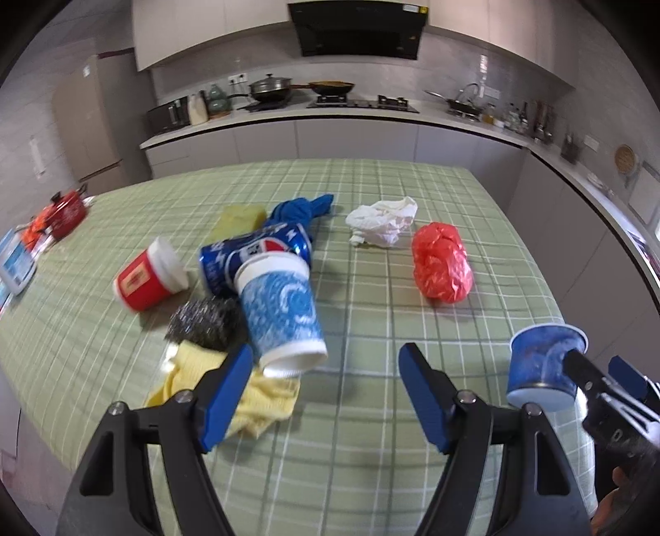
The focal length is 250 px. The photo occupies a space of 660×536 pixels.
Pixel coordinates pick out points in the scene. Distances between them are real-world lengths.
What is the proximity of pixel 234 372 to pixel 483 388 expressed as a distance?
20.5cm

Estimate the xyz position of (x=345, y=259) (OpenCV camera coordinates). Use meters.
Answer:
(0.028, -0.026, 0.292)

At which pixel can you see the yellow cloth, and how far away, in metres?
(252,402), 0.163 metres

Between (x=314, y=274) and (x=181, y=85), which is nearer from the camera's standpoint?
(x=314, y=274)

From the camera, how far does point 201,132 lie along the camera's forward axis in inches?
55.14

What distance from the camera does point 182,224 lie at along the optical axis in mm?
370

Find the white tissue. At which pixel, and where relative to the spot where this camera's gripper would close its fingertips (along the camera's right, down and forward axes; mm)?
(382,225), offset (71, -101, 156)

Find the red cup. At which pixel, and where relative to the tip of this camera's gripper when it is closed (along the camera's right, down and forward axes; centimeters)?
(149, 274), offset (-18.1, -4.1, 8.9)

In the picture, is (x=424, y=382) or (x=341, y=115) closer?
(x=424, y=382)

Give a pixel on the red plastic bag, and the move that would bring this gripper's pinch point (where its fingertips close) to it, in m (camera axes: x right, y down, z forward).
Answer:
(441,264), offset (0.112, -0.050, 0.086)

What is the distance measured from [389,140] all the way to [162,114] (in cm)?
173.8

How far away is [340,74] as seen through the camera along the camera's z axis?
142.9 cm

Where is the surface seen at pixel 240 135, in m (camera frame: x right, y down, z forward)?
(-0.539, -0.964, 1.411)

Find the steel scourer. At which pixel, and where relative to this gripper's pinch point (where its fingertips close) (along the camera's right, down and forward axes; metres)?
(202, 320), offset (-0.102, -0.001, 0.066)

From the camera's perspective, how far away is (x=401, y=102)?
1.346 metres

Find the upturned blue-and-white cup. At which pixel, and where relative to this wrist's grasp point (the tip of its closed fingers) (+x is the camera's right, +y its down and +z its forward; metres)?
(283, 307), offset (-0.028, -0.016, 0.048)

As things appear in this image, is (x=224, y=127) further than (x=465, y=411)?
Yes

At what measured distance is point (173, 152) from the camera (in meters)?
1.505

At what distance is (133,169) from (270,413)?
7.392 ft

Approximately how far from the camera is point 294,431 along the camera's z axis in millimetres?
167

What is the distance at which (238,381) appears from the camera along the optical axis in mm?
96

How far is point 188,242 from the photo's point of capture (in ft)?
1.095

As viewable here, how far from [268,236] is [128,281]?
16.6 centimetres
